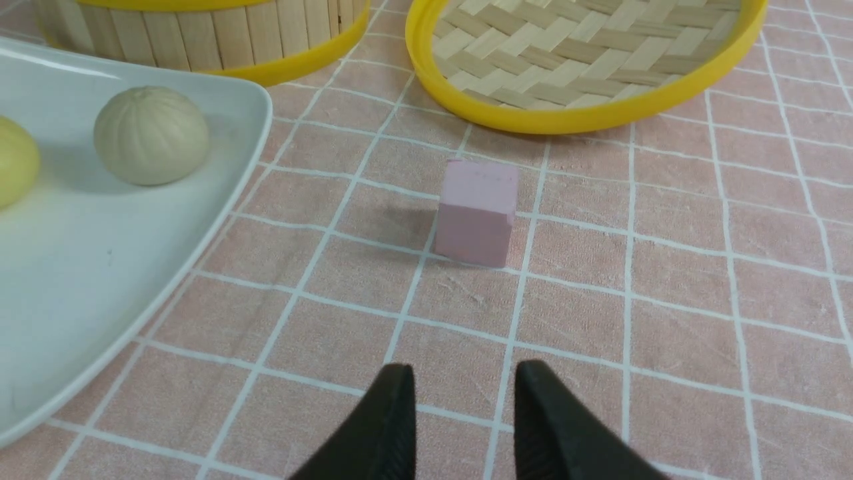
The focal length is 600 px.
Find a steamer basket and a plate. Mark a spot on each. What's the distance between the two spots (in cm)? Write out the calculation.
Steamer basket: pixel (258, 41), depth: about 36.3 cm
Plate: pixel (104, 239), depth: about 27.8 cm
Offset across the image: about 12.8 cm
Depth offset = 36.3 - 27.8 = 8.5 cm
Straight-line distance = sqrt(offset across the image^2 + depth offset^2) = sqrt(12.8^2 + 8.5^2) = 15.4 cm
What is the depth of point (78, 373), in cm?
21.2
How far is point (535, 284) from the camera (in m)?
0.277
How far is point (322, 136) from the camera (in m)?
0.349
